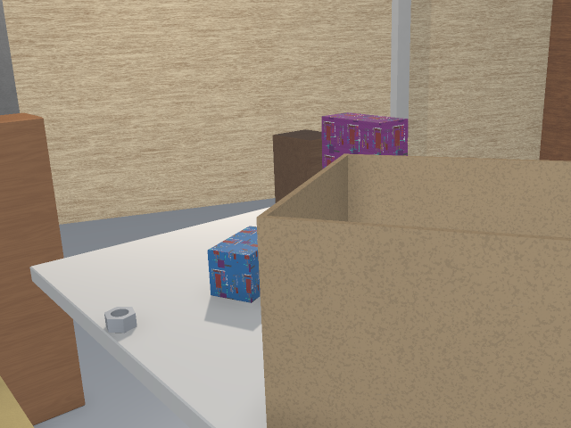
Input: What distance is there between pixel (232, 227) and the nut at pixel (120, 319) in mm?
Output: The direct distance between pixel (232, 227) and the nut at pixel (120, 319) works out to 467 millimeters.
Input: depth check: pixel (399, 211) vs pixel (478, 348), which is farther
Output: Given pixel (399, 211) and pixel (478, 348), the farther one from the lens is pixel (399, 211).
Input: is the nut at pixel (120, 319) behind pixel (281, 390) depth-wise
Output: Yes
Input: If you measured from the camera, would pixel (548, 358) or pixel (172, 317) be closer?
Output: Of pixel (548, 358) and pixel (172, 317), the camera is closer to pixel (548, 358).
Input: Check whether the distance from the camera to pixel (227, 233) exceeds 750 millimeters.
Output: Yes
Input: Quick check: how far is pixel (399, 211) from pixel (281, 390) in mm?
Output: The distance separating pixel (399, 211) and pixel (281, 390) is roughly 315 millimeters.
